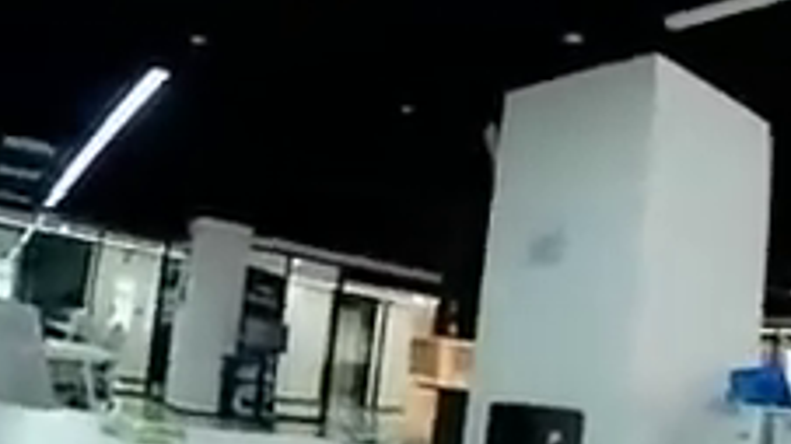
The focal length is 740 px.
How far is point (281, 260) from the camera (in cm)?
598.5
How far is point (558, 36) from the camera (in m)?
3.405
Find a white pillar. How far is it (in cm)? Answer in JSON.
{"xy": [624, 284], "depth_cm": 301.1}
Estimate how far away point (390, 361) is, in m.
5.388
